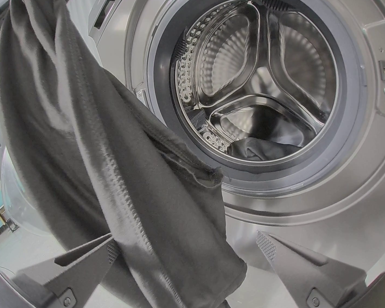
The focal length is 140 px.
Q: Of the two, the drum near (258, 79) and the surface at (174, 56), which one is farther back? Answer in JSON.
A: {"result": "drum near (258, 79)"}
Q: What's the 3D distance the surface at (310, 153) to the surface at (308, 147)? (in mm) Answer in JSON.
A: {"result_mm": 18}
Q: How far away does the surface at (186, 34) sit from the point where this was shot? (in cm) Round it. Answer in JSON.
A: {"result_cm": 22}
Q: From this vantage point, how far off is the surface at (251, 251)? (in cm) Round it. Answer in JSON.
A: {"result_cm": 31}
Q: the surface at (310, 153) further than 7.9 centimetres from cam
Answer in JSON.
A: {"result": true}
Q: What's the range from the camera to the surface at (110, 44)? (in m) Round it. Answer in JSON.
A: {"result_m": 0.26}
